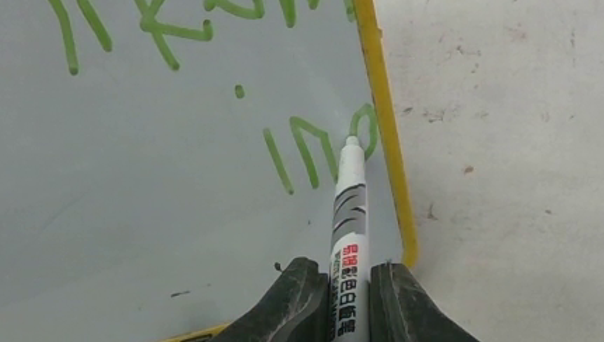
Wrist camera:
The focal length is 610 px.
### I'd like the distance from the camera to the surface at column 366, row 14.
6.9 inches.

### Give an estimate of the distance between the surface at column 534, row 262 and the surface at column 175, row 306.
Roughly 6.1 inches in a straight line.

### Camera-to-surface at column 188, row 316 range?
Roughly 9.7 inches.

